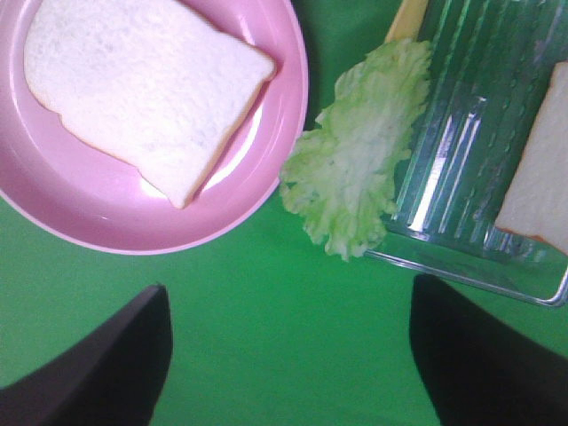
**Question:** How far does the plate at (83, 195) sit to either side of the jaws, in centimetres? Reply in plain English.
**Answer:** For the plate at (83, 195): 12.5 centimeters left.

**Question:** From the wrist camera, does the tray at (498, 48) show up left or right of the gripper? Reply in plain English.
**Answer:** For the tray at (498, 48), it's right.

**Question:** How should the jaws travel relative to themselves to get to the lettuce, in centimetres? Reply in plain English.
**Answer:** It's 2.9 centimeters right, 0.5 centimeters up and 10.9 centimeters forward.

